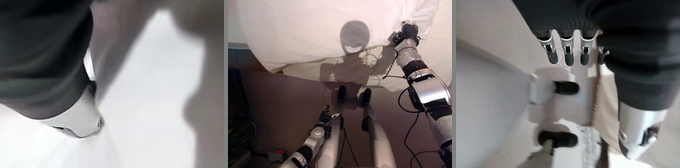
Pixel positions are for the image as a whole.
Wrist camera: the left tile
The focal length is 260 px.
Depth to the surface at (211, 160), please. Give it in centimeters.
Answer:
Close to 10.0 centimeters.
For my depth test, please say which of the surface at (215, 73) and the surface at (13, 54) is the farther object.
Answer:
I'd go with the surface at (215, 73).
what's the real distance the surface at (211, 160) to the surface at (13, 54)
Give it in centimeters.
Answer:
About 8.1 centimeters, straight-line.
how far away is the surface at (206, 154) from the camera in this shot
Give it in centimeters.
Answer:
Maybe 10.1 centimeters.
what depth is the surface at (29, 64) at
Give it in centimeters.
Answer:
6.9 centimeters from the camera.
